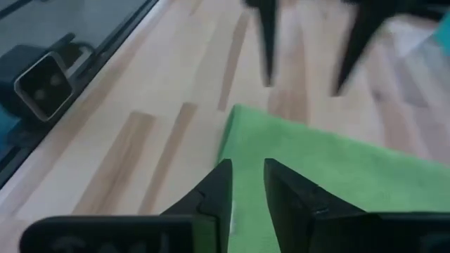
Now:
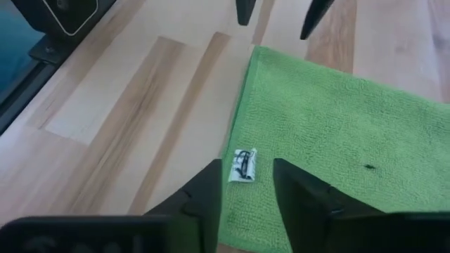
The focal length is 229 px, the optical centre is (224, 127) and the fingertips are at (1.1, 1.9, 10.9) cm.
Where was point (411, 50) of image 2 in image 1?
[355, 104]
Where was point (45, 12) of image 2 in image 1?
[20, 103]
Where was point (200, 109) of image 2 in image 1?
[173, 178]
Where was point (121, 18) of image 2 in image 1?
[94, 99]
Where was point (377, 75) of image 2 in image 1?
[330, 128]
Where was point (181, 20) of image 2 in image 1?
[151, 95]
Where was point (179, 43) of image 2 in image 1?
[151, 115]
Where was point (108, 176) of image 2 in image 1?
out of view
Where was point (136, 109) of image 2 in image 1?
[111, 184]
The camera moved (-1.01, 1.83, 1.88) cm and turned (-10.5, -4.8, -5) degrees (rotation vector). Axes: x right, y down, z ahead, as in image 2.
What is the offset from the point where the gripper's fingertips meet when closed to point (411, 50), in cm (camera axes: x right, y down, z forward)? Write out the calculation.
In image 1: (355, 104)
Lens distortion: small, but the parallax is too slight for a reliable depth
Depth by eye ~ 24.3 cm
Right of the camera ~ 20.1 cm
Down from the camera ~ -8.3 cm
From the fingertips = (right, down, depth) - fingertips = (20.1, -8.3, 24.3) - (1.1, 1.9, 10.9) = (19.0, -10.2, 13.4) cm
If I closed now, would that point be between the fingertips? no
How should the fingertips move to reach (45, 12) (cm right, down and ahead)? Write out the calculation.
In image 1: (20, 103)
Lens distortion: small
Without the rotation = (20, 103) rotated by (10.5, 4.8, 5) degrees = (49, 46)
Disparity in y = 46 - 12 = 34 px
Pixels from centre = 46 - 127 = -81 px
Depth = (focal length * move down - pixels from centre * move ahead) / disparity = (229 * 1.83 - (-81) * 1.88) / 34 = (419.07 - (-152.28)) / 34 = 571.35 / 34 = 16.8 cm
Right of the camera ~ -13.3 cm
Down from the camera ~ -8.6 cm
From the fingertips = (right, down, depth) - fingertips = (-13.3, -8.6, 16.8) - (1.1, 1.9, 10.9) = (-14.4, -10.5, 5.9) cm
If I closed now, would that point be between the fingertips? no
